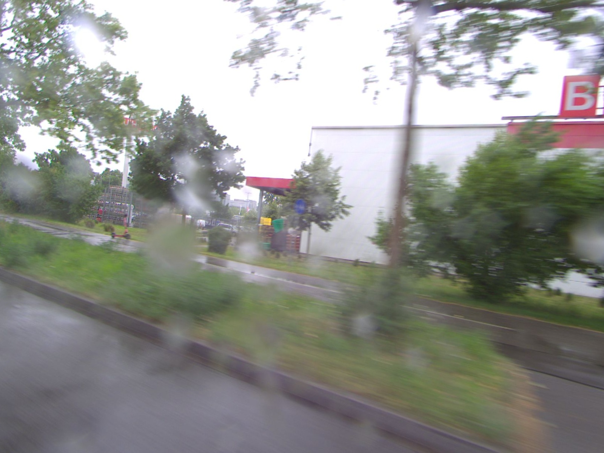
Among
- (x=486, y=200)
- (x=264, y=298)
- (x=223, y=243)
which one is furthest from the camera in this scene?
(x=223, y=243)

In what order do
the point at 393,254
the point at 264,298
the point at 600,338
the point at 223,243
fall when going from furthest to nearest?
the point at 223,243 → the point at 600,338 → the point at 264,298 → the point at 393,254

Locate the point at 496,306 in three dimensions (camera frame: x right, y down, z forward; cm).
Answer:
(545, 216, 1056)

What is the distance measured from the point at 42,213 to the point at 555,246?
33.8 metres

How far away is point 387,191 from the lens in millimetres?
24534

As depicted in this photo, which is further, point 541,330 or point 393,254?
point 541,330

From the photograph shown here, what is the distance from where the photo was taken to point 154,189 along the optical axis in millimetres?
26387

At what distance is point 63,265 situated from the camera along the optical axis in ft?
26.1

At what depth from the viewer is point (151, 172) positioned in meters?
27.9

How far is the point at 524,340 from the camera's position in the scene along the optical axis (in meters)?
7.21

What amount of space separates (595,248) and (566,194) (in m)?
2.24

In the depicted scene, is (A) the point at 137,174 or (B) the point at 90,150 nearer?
(B) the point at 90,150

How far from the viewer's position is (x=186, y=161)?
30.5 metres

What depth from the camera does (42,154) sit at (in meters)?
47.5

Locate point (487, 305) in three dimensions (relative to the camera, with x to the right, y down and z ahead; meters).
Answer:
(5.14, 2.12, 10.43)

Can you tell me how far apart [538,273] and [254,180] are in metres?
28.3

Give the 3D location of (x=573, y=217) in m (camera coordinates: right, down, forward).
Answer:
(6.46, -0.20, 9.08)

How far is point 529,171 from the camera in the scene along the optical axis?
916cm

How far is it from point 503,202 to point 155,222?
40092 millimetres

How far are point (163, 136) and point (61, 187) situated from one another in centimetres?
869

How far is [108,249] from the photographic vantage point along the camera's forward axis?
38.5 ft

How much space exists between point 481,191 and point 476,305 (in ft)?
10.2
